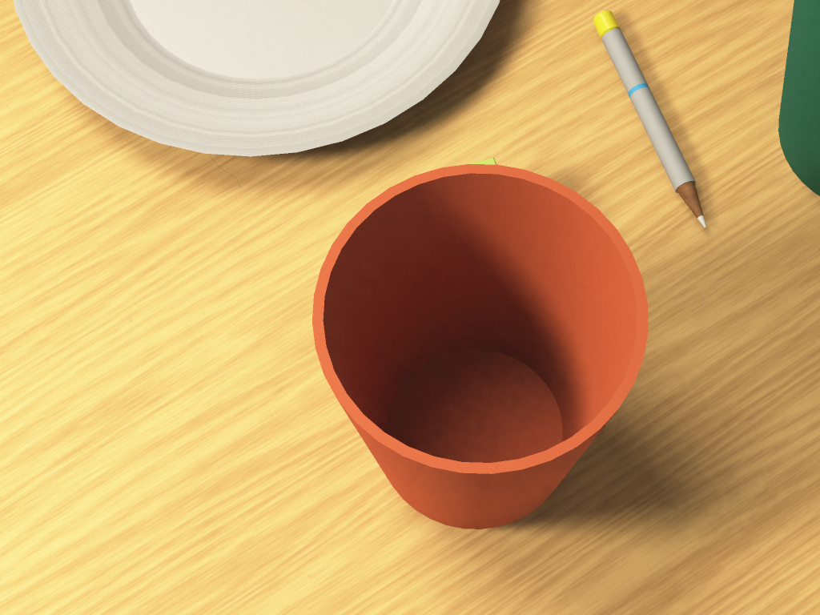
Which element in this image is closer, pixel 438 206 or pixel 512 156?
pixel 438 206

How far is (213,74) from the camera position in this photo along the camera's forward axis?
59.3cm

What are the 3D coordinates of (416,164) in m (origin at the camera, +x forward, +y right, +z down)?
(0.582, 0.002, -0.051)

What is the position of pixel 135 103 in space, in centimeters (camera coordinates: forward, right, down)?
(57.6, -9.6, -7.1)

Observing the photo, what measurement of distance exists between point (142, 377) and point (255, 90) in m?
0.112

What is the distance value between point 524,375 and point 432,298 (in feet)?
0.162

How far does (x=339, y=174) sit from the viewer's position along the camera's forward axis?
0.581 metres

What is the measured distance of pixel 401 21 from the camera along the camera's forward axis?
1.958 ft

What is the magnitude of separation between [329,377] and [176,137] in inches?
6.28

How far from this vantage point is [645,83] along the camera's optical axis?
23.04 inches

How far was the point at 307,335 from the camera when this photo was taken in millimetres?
558

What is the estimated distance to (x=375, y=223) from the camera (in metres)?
0.465

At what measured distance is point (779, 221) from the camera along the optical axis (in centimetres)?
57.1

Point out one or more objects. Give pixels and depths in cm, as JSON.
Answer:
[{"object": "cup", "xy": [479, 336], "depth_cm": 54.3}]

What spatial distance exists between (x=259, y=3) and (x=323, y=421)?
0.535ft

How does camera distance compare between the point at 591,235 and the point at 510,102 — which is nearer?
the point at 591,235

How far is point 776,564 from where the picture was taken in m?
0.523
